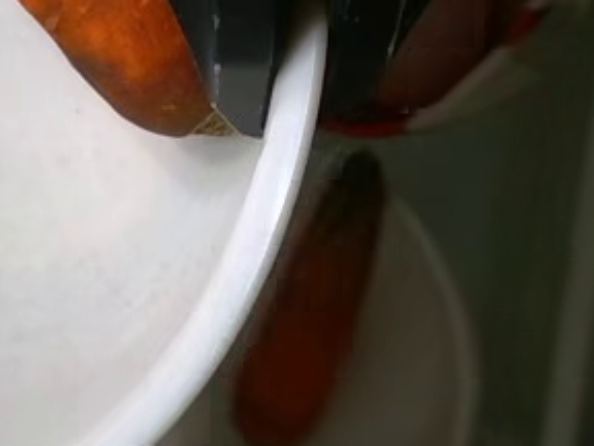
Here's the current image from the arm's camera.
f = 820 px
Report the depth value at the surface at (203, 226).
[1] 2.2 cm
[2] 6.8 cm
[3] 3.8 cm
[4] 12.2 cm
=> [4]
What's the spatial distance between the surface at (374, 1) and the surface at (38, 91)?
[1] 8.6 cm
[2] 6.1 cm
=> [1]
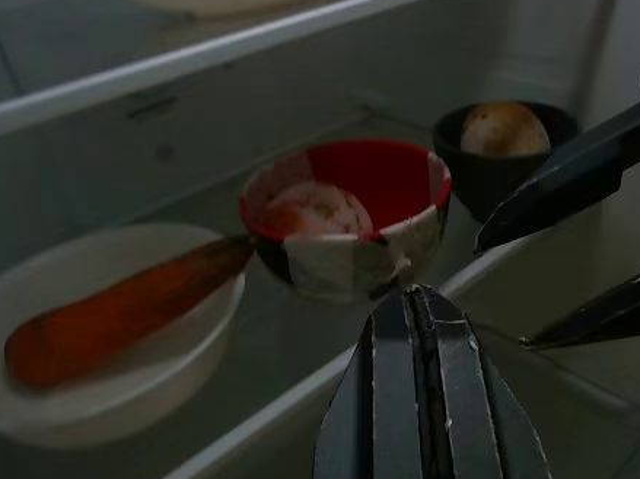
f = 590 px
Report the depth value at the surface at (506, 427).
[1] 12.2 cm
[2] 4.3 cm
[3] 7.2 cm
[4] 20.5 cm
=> [3]
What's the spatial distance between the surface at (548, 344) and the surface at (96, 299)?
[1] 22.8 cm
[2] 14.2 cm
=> [1]
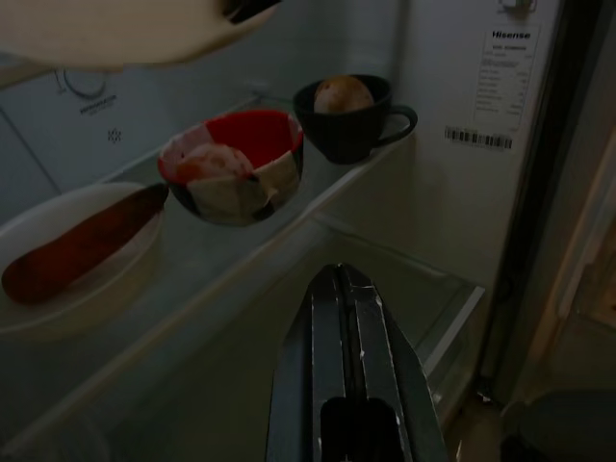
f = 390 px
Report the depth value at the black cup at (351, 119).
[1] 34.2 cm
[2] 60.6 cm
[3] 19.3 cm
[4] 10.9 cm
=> [1]
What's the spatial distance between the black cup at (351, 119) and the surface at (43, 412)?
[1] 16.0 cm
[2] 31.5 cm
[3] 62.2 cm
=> [2]
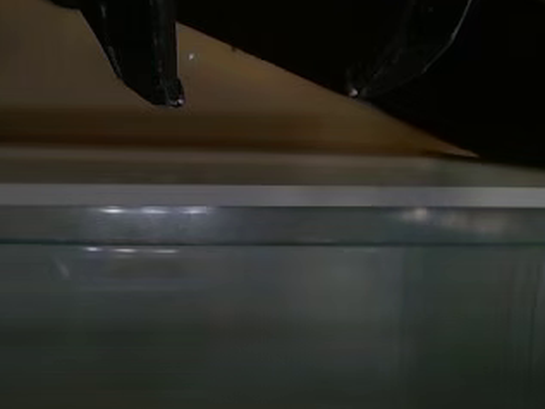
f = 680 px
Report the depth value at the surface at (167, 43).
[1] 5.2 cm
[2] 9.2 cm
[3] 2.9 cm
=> [2]
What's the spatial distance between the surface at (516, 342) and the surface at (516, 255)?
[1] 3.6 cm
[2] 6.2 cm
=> [2]
